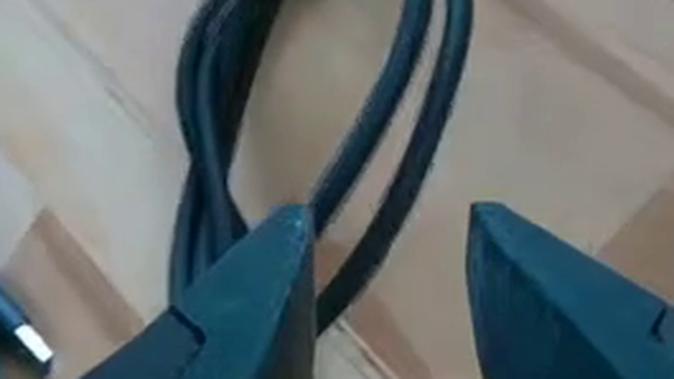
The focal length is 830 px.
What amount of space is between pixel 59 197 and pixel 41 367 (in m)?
0.050

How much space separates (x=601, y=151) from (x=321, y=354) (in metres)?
0.085

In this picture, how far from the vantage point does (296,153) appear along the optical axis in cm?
20.9

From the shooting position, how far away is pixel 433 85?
18.3cm

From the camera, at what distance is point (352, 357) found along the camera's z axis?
0.682ft

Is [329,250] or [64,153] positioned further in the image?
[64,153]

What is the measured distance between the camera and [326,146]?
205 millimetres

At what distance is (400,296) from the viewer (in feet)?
0.660

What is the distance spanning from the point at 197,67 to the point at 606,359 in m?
0.151

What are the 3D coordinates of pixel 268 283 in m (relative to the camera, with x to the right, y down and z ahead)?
(-0.007, 0.009, 0.081)

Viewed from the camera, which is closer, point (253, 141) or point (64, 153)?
point (253, 141)

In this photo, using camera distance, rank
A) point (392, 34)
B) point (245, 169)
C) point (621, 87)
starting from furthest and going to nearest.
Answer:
point (245, 169) → point (392, 34) → point (621, 87)

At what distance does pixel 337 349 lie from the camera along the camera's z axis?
0.209 metres

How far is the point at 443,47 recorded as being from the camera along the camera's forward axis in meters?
0.183

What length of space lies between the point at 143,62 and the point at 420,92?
3.21 inches

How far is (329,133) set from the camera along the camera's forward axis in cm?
20.5

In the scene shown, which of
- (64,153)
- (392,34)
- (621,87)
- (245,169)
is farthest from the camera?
(64,153)

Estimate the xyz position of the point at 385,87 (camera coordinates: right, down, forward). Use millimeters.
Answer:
(11, -23, 180)

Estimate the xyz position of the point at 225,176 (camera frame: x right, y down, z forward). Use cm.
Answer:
(-2.7, -0.3, 19.9)

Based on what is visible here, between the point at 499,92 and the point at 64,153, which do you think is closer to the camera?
the point at 499,92

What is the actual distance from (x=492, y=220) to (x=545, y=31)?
0.307 feet

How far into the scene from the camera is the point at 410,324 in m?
0.200
